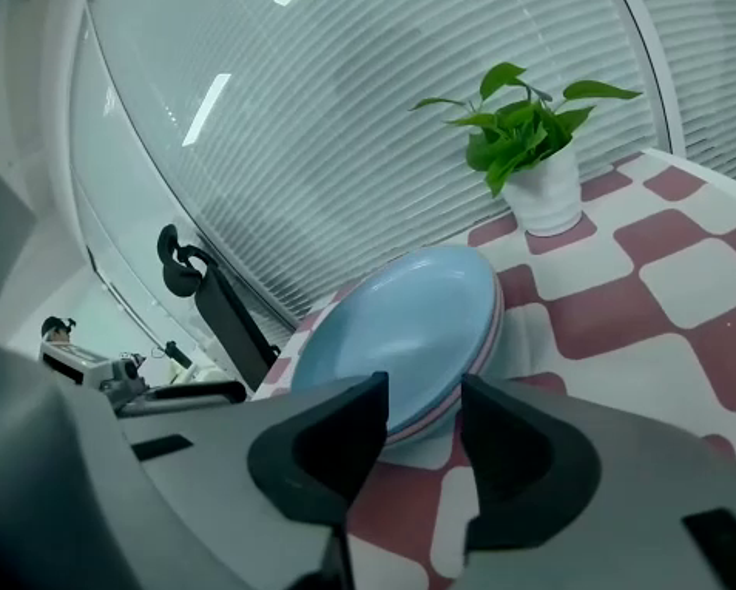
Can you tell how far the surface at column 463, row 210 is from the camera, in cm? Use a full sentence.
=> The range from the camera to the surface at column 463, row 210 is 38.6 centimetres.
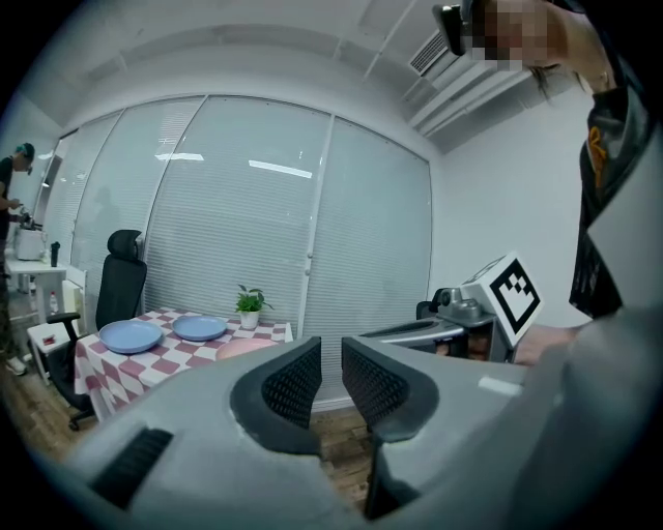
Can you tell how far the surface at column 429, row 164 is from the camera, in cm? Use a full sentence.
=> The range from the camera to the surface at column 429, row 164 is 136.9 centimetres.
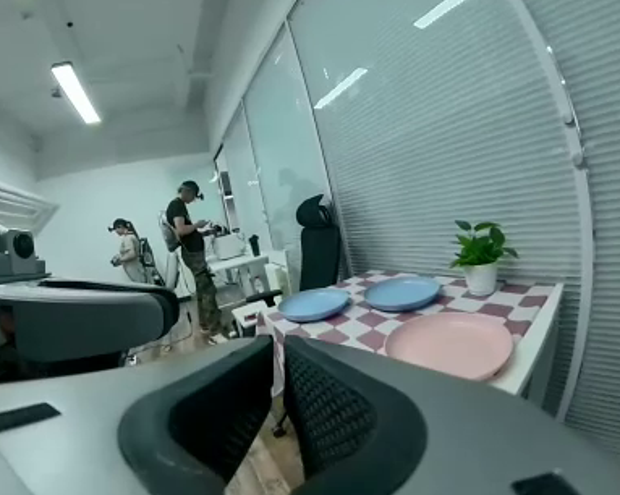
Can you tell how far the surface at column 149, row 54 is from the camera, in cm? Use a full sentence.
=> The range from the camera to the surface at column 149, row 54 is 202.6 centimetres.
